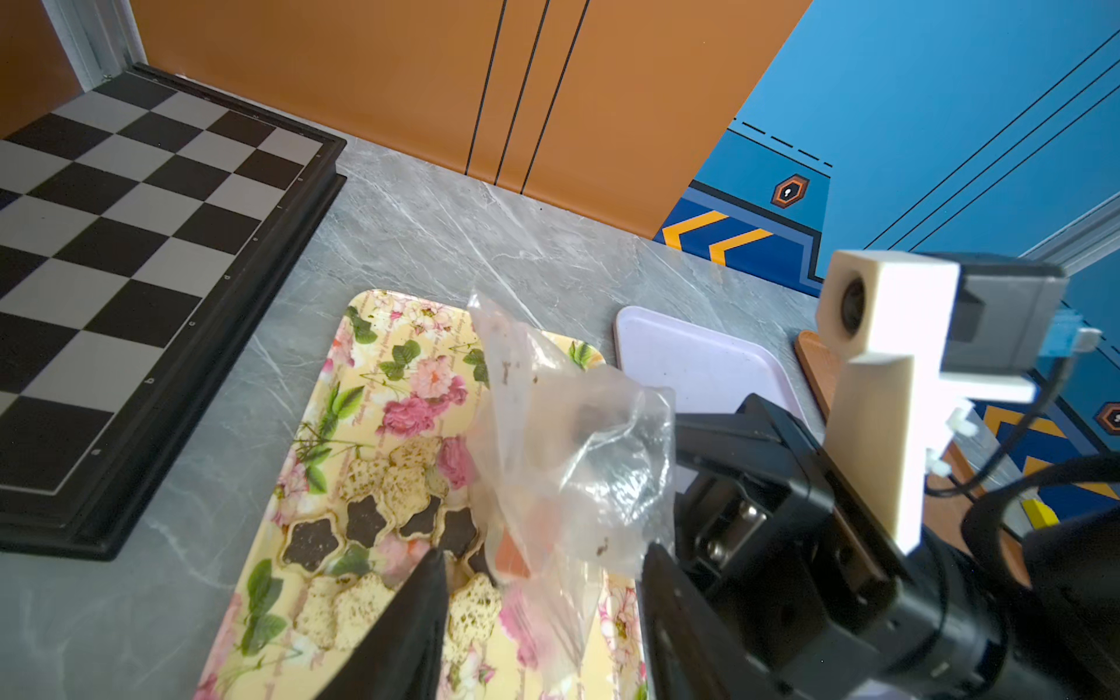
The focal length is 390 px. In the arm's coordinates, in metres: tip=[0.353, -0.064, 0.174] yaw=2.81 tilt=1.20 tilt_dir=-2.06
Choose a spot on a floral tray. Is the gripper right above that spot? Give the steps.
Floral tray: at (375, 375)
Spot straight below the gripper: (434, 637)
Gap right in the picture ≈ -0.068 m
Gap up in the picture ≈ 0.139 m
Picture right, in the arm's axes = (cos(yaw), sin(yaw)) = (cos(2.81), sin(2.81)) = (-0.946, 0.326)
Picture up, in the arm's axes = (-sin(yaw), cos(yaw)) = (-0.326, -0.946)
Move = gap right × picture right + gap up × picture up = -0.068 × (-0.946, 0.326) + 0.139 × (-0.326, -0.946) = (0.019, -0.154) m
Target = tip + move = (0.353, -0.064) + (0.019, -0.154) = (0.372, -0.218) m
Length of the move = √(0.019² + (-0.154)²) = 0.155 m
Lined up (within 0.02 m)? 0.155 ≥ 0.02, so no
